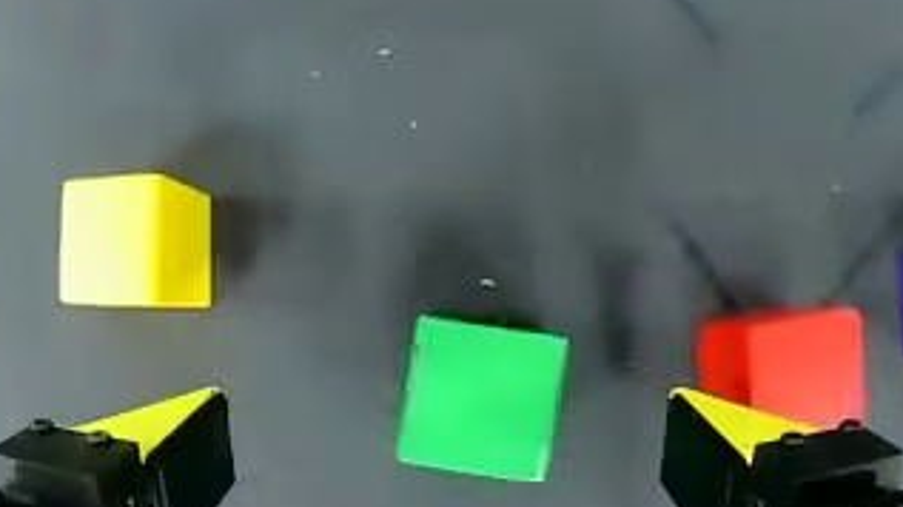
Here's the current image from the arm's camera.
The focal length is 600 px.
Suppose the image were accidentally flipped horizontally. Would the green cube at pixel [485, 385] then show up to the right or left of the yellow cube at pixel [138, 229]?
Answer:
left
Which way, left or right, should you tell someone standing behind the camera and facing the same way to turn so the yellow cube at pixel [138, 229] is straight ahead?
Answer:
left
